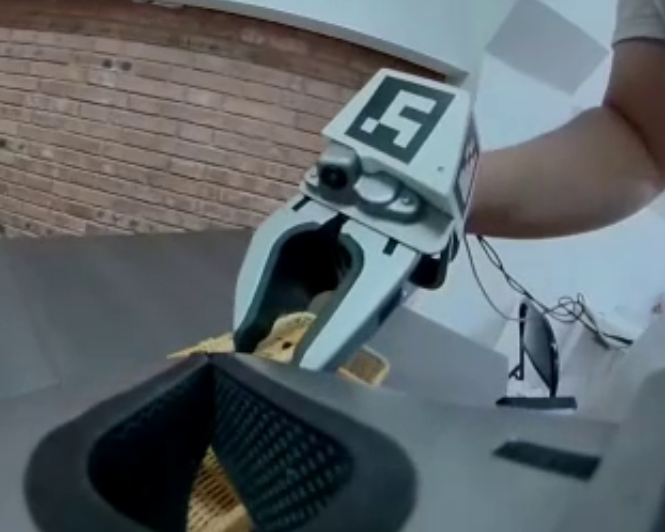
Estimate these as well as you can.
The brick wall at (75, 127) or pixel (396, 142), farther from camera?
The brick wall at (75, 127)
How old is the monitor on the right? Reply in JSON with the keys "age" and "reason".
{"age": null, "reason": "The photo doesn't show how old the monitor is."}
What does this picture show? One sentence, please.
It shows a close view of a pale gripper by a person's arm, closing around a yellowish woven item, with a second gripper's dark jaws in the foreground.
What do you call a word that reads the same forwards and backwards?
A palindrome
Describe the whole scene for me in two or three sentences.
A pale hand-held gripper with a black and white square marker on top reaches toward a yellowish woven item, and someone's bare arm is behind it. Dark padded gripper jaws fill the bottom of the view. A brick wall is in the background on the left, with a dark screen on a stand and some loose cables on the right.
